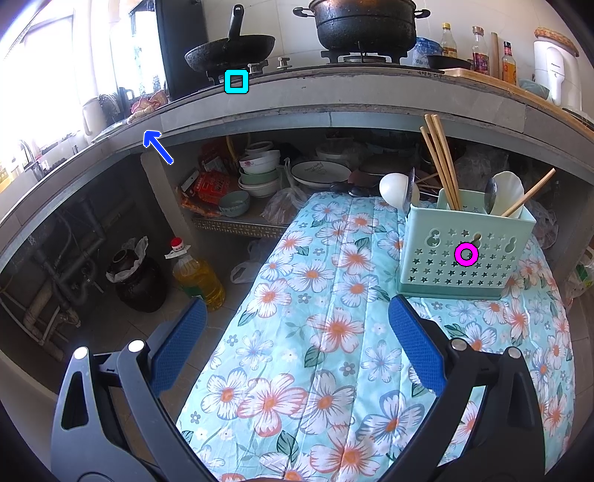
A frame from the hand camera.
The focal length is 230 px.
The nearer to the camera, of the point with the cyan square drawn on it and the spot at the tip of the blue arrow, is the point with the cyan square drawn on it.
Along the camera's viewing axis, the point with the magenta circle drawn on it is 228 millimeters out.
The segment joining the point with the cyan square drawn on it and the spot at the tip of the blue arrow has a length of 337 millimeters.
